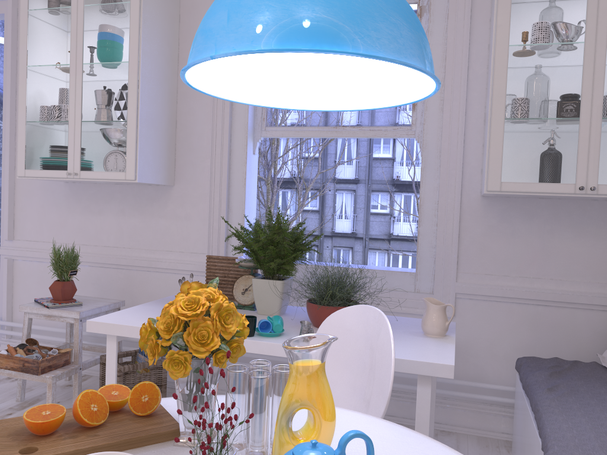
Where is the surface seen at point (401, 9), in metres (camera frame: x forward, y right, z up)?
(1.00, 0.19, 0.41)

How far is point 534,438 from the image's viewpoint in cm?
189

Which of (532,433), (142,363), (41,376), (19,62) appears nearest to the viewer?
(532,433)

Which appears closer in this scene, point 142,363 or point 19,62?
point 142,363

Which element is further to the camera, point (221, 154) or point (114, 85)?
point (221, 154)

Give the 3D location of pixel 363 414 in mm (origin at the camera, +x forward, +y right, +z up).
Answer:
(1323, 151, -471)

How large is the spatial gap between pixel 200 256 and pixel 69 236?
0.97m

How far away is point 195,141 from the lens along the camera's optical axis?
3.19 metres

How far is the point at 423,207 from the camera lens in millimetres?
2856

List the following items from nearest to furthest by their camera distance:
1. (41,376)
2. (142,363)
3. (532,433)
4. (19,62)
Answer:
(532,433)
(41,376)
(142,363)
(19,62)

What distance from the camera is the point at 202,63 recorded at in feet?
4.04

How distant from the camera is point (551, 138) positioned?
227 cm

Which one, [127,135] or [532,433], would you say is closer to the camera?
[532,433]

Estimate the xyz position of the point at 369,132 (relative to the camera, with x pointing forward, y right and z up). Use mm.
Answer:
(3024, 377, 547)

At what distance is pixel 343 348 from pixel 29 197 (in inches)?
109

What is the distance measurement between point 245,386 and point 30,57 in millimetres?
2792

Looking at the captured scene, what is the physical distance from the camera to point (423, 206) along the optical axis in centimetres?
286

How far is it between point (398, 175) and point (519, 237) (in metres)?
3.53

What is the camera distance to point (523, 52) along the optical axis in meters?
2.29

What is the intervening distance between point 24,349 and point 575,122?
9.45 feet

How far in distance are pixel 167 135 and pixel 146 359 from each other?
51.2 inches

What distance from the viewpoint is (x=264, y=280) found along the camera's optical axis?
8.07 feet

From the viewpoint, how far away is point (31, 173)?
307 centimetres
